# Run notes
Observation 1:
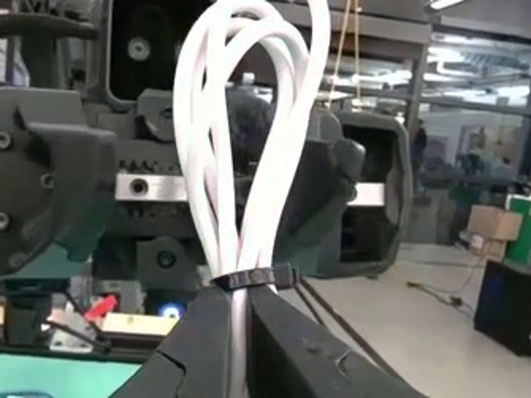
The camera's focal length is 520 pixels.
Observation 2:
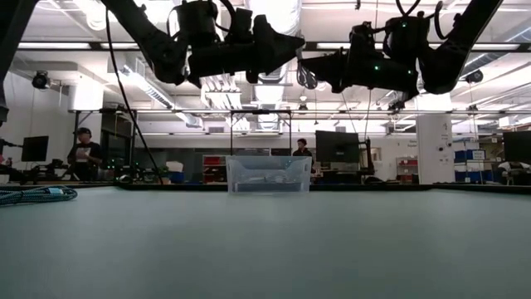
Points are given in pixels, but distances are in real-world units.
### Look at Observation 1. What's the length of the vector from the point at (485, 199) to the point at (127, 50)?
approx 551 centimeters

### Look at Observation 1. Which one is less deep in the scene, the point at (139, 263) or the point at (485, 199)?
the point at (139, 263)

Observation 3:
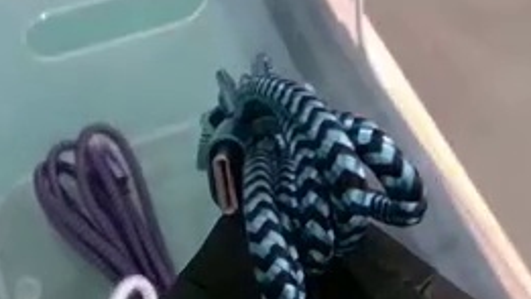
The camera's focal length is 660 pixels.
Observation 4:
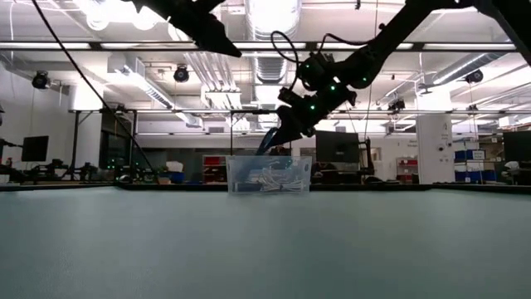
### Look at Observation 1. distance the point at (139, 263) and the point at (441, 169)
About 527 centimeters, straight-line.

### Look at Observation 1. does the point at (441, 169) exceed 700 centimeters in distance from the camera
No

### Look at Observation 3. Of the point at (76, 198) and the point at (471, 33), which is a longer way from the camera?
The point at (471, 33), I'd say.

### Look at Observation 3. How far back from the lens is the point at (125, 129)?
Close to 23 centimeters.

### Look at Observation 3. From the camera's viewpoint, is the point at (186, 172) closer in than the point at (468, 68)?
Yes

